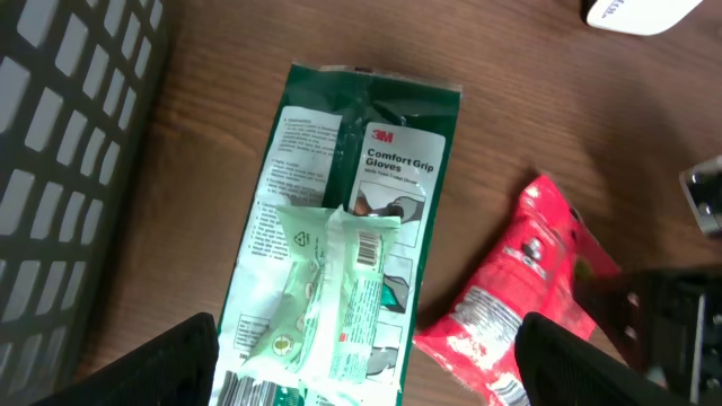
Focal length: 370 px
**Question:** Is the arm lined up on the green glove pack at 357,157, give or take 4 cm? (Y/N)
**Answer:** Y

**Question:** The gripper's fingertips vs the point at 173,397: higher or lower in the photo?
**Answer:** higher

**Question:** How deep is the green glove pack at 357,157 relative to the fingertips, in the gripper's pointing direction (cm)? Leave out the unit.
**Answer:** 18.9

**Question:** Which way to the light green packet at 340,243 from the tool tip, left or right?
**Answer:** left

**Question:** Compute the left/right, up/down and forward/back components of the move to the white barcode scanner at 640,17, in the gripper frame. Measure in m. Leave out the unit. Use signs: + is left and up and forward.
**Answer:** [-0.255, 0.079, 0.307]

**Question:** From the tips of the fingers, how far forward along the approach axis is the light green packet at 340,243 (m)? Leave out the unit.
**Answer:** 0.125

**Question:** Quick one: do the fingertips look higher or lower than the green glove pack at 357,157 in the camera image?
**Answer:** lower

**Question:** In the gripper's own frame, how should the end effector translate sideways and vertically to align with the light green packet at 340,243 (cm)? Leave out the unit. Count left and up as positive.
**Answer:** [1.4, -5.1]

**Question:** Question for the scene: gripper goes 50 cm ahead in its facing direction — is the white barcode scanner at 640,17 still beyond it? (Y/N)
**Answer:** N

